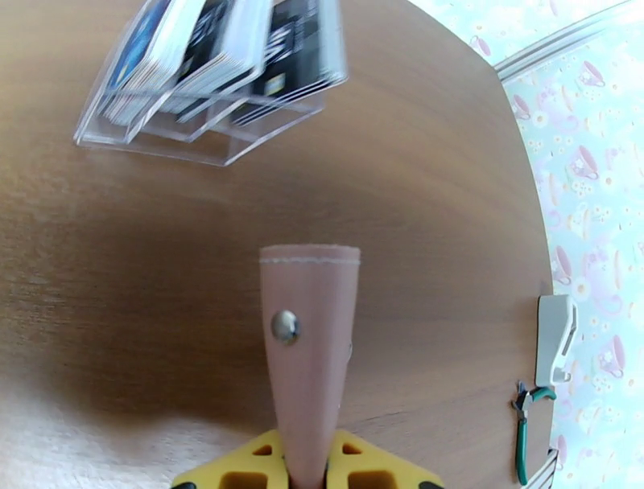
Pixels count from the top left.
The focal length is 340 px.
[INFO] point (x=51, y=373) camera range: 11.5 cm
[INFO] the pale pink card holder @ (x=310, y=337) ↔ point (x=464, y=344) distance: 24.2 cm
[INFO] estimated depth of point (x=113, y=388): 13.1 cm
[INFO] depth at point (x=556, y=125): 45.2 cm
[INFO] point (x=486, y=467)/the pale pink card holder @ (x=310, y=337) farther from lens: point (x=486, y=467)
